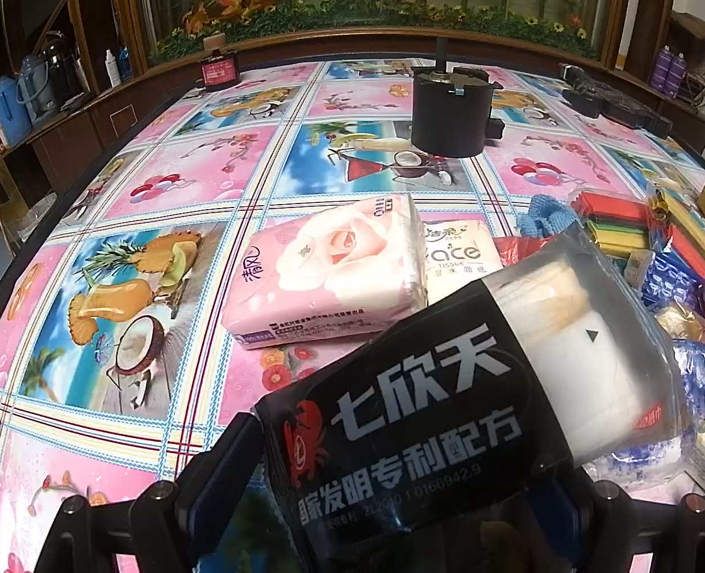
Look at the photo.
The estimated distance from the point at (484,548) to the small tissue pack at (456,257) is 4.4 in.
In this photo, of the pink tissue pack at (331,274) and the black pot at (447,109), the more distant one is the black pot.
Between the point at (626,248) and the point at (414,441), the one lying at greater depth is the point at (626,248).
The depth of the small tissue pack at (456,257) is 5.6 in.
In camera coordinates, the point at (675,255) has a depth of 4.8 in.
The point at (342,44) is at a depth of 37.8 in.
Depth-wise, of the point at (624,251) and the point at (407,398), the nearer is the point at (407,398).
